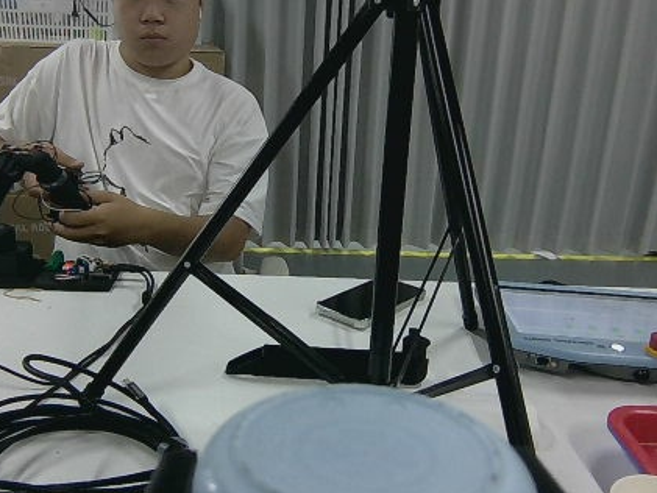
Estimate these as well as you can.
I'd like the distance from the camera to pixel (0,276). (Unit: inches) That's 39.4 in.
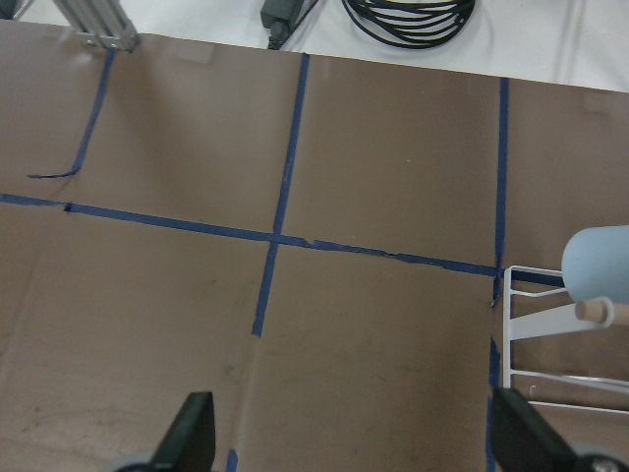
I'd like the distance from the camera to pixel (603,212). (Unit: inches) That's 19.4 in.
